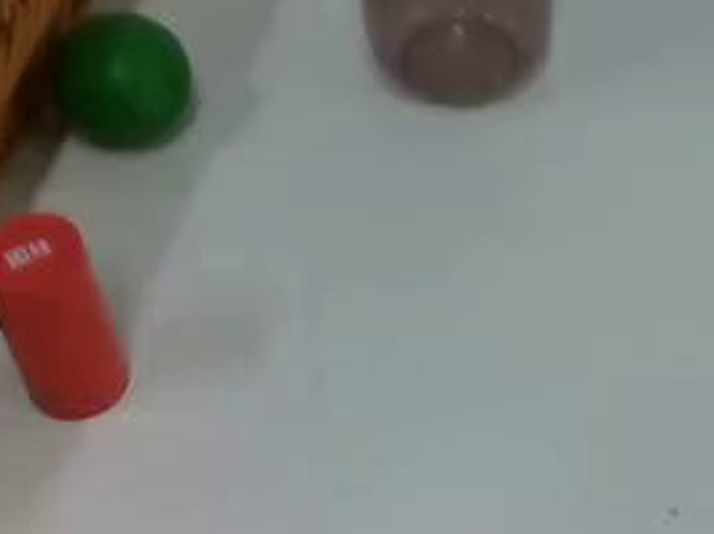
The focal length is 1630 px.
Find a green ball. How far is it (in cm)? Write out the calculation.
Pixel: (124, 73)
Edges: (57, 81), (191, 81)
Apparent span = 191 - 57 = 134 px
True span ≈ 4.2 cm
Distance from the camera = focal length × true span / apparent span = 1630 × 4.2 / 134 = 51.1 cm
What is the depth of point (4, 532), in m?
0.449
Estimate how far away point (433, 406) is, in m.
0.478
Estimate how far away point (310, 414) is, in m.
0.475
